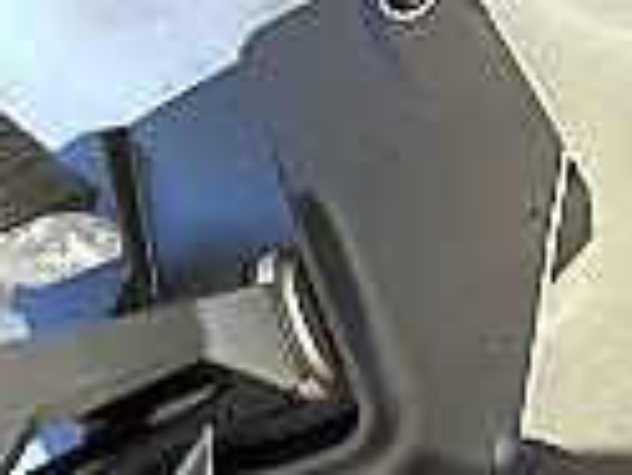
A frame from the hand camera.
### how far is the point at column 401, row 78 from the point at column 351, row 280 in real life
Reply in plain English.
Roughly 18.1 centimetres.

### Which is further off, the point at column 78, row 78 or the point at column 351, row 280? Reply in plain English.
The point at column 78, row 78 lies farther out.

### Please determine how far apart the point at column 351, row 437 and the point at column 280, row 149 are. Reply in plain English.
Roughly 26.1 centimetres in a straight line.

### Out of the point at column 401, row 78 and the point at column 169, row 255, which is closer in? Reply in plain English.
Going with the point at column 401, row 78.

### Camera-to-point at column 53, row 305 range? Reply in plain English.
52.2 centimetres from the camera.

### From the camera, how far is the point at column 280, row 149? Reply in plain English.
Around 43.8 centimetres.

